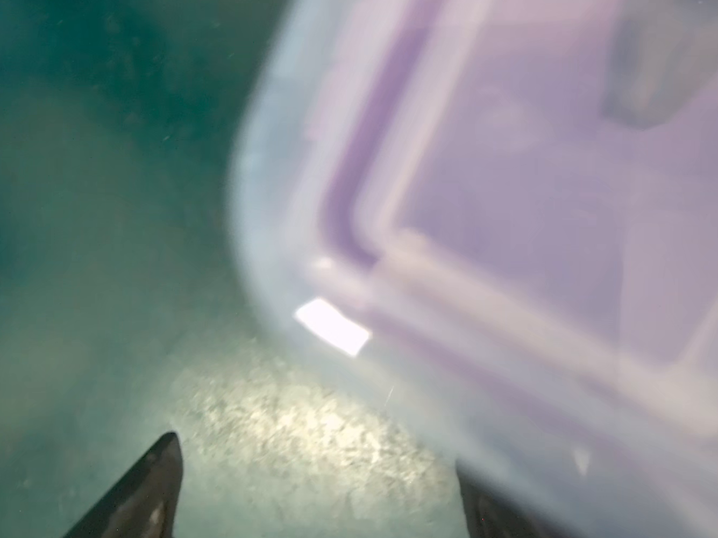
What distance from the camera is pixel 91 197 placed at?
17.2 centimetres

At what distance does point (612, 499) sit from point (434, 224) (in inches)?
4.70

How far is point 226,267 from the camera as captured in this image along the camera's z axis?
0.550 feet

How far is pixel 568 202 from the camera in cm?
15.3

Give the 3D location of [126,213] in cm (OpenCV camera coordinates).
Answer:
(-12.0, -2.7, 17.1)

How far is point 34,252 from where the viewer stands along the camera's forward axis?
17.7 cm

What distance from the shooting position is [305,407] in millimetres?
168

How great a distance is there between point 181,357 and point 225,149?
99 millimetres

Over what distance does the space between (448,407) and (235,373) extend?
97 millimetres

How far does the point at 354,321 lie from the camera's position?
164 mm

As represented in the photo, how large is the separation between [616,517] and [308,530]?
12.5cm

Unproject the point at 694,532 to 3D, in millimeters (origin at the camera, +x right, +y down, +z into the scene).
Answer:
(122, 91, 158)

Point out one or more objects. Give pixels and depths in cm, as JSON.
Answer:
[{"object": "purple toolbox", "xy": [569, 186], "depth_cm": 15.2}]

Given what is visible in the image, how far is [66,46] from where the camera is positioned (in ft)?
0.550

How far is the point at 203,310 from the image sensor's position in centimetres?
17.0
